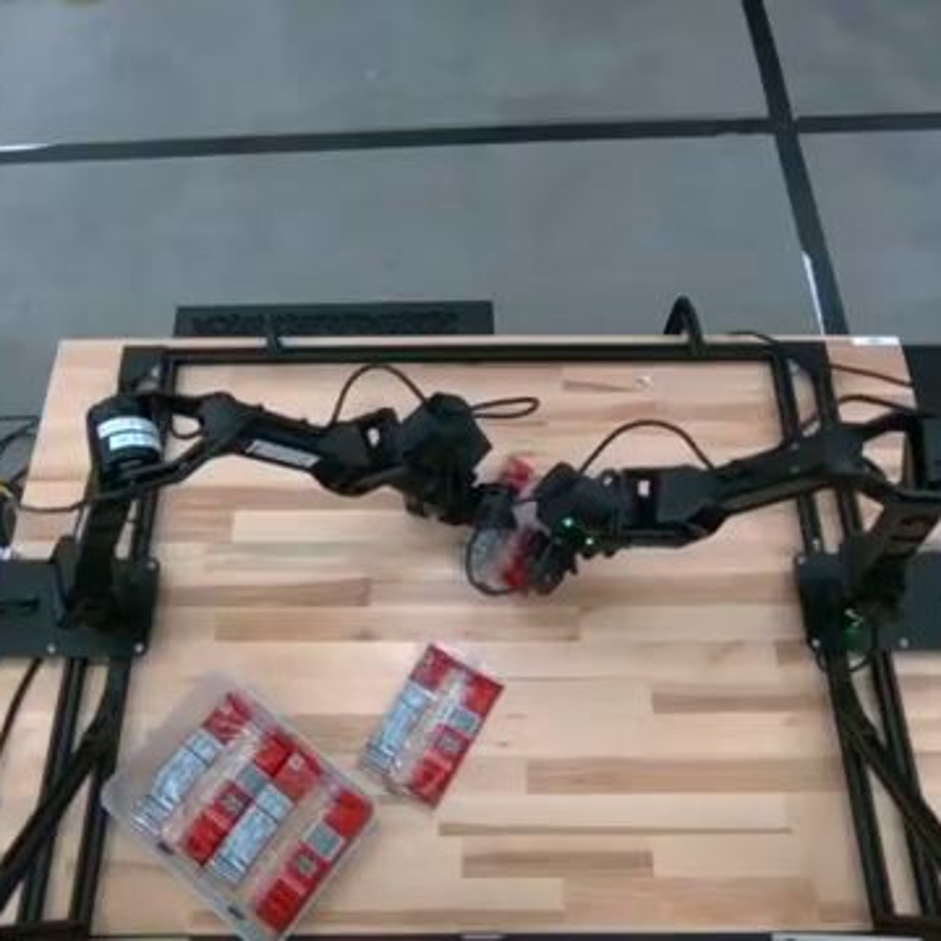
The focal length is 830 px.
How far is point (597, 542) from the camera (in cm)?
93.4
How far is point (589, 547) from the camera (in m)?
0.95
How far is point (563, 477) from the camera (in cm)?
87.9
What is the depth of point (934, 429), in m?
0.69
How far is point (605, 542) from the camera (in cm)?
92.3
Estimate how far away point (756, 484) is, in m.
0.76
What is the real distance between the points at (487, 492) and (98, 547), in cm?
42.0
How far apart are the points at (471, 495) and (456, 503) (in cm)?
2.1
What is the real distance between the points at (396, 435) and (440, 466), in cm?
7.9
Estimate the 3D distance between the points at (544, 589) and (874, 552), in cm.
34.6
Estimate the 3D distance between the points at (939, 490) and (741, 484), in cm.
16.2
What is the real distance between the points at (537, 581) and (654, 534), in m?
0.17
